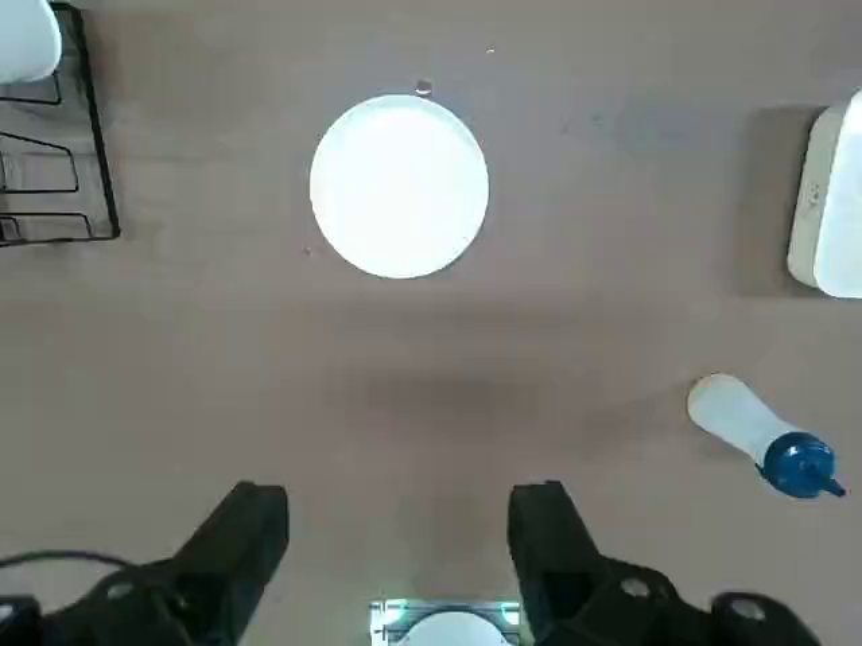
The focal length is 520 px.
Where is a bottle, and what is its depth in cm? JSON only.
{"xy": [791, 458], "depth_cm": 45.8}
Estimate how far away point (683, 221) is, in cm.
56.4
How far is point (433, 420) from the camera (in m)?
0.622
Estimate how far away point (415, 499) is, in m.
0.648
